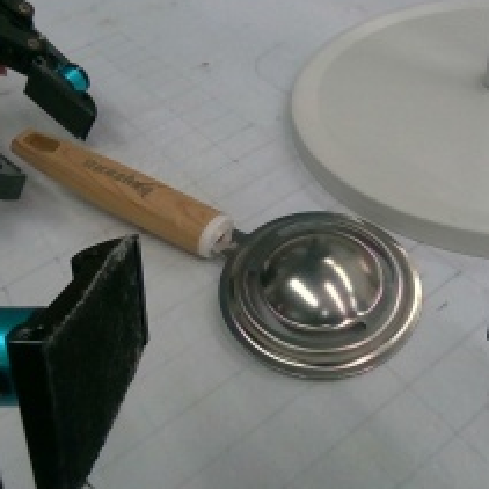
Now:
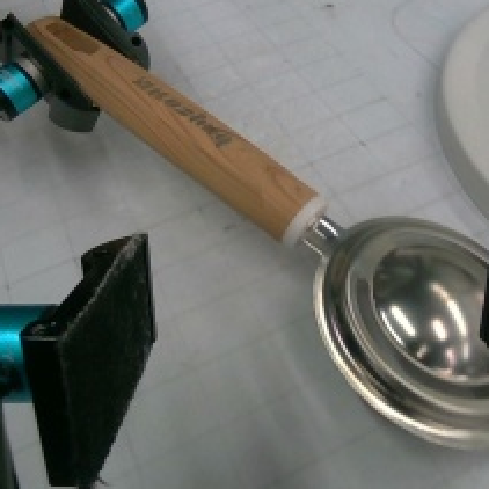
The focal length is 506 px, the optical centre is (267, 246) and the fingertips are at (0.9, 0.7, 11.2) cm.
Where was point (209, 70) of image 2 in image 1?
[108, 128]
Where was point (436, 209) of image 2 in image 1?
[295, 198]
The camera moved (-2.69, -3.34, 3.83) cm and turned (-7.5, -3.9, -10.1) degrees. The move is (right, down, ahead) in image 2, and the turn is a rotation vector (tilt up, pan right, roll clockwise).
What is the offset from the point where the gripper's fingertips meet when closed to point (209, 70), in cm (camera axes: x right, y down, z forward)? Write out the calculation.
Same point in image 1: (108, 128)
Lens distortion: small
Corrected for the turn = (108, 128) rotated by (7.5, 3.9, 10.1) degrees = (168, 34)
Shift in x = 168 - 209 = -41 px
Pixels from centre = 168 - 267 = -99 px
Depth = (focal length * move right - pixels from centre * move ahead) / shift = (506 * (-2.69) - (-99) * 3.83) / (-41) = (-1361.14 - (-379.17)) / (-41) = -981.97 / (-41) = 24.0 cm
Right of the camera = (x - centre x) * depth / focal length = (209 - 267) * 24.0 / 506 = -2.8 cm
Down from the camera = (y - centre y) * depth / focal length = (70 - 246) * 24.0 / 506 = -8.3 cm
Offset = (right, down, depth) - fingertips = (-2.8, -8.3, 24.0) - (0.9, 0.7, 11.2) = (-3.7, -9.0, 12.8) cm
Is that point where the fingertips would close? no
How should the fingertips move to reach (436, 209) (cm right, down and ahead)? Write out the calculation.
Same point in image 1: (295, 198)
Lens distortion: small
Corrected for the turn = (295, 198) rotated by (7.5, 3.9, 10.1) degrees = (345, 139)
Shift in x = 345 - 436 = -91 px
Pixels from centre = 345 - 267 = 78 px
Depth = (focal length * move right - pixels from centre * move ahead) / shift = (506 * (-2.69) - 78 * 3.83) / (-91) = (-1361.14 - 298.74) / (-91) = -1659.88 / (-91) = 18.2 cm
Right of the camera = (x - centre x) * depth / focal length = (436 - 267) * 18.2 / 506 = 6.1 cm
Down from the camera = (y - centre y) * depth / focal length = (209 - 246) * 18.2 / 506 = -1.3 cm
Offset = (right, down, depth) - fingertips = (6.1, -1.3, 18.2) - (0.9, 0.7, 11.2) = (5.2, -2.0, 7.0) cm
Is that point where the fingertips would close? no
